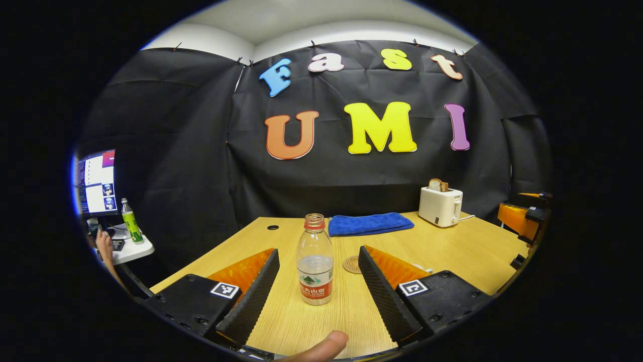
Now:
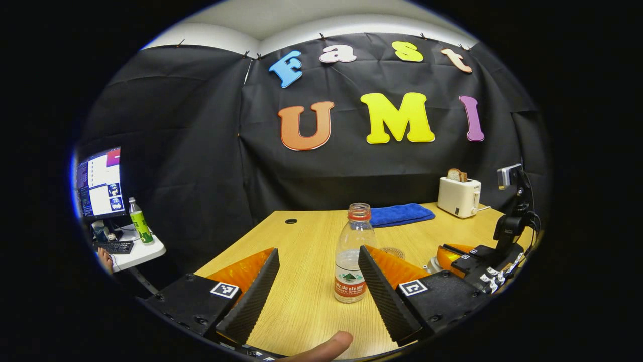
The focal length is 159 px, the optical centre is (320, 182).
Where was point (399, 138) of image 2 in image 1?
[380, 148]
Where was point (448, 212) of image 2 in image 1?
[429, 222]
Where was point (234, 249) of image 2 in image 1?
[217, 252]
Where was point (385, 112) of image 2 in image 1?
[367, 123]
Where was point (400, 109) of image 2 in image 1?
[382, 119]
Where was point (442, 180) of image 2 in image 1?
[423, 190]
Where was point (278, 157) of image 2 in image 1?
[262, 165]
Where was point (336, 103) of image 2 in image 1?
[320, 113]
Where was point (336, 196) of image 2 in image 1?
[317, 204]
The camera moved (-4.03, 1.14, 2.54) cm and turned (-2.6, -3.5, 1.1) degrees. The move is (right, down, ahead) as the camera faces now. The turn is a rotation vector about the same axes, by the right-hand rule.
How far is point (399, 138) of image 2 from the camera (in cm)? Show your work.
Match in image 1: (380, 148)
Lens distortion: too large to triangulate
Depth ≈ 62.1 cm
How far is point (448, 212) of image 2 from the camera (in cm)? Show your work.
Match in image 1: (429, 222)
Lens distortion: too large to triangulate
Depth ≈ 50.5 cm
